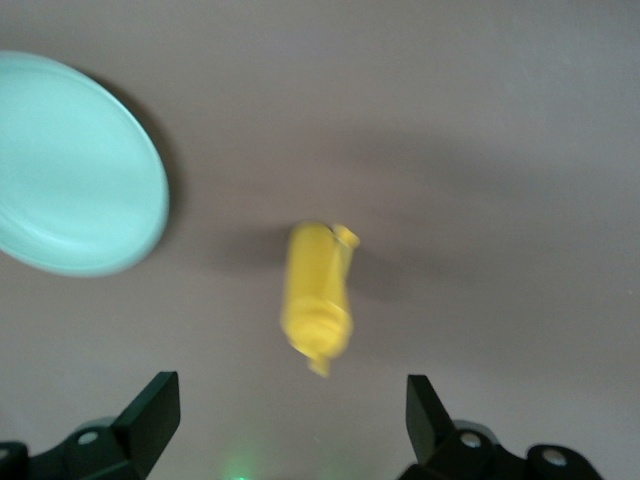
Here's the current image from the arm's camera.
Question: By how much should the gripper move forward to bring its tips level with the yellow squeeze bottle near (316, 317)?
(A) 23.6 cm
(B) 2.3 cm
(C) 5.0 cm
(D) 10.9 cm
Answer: D

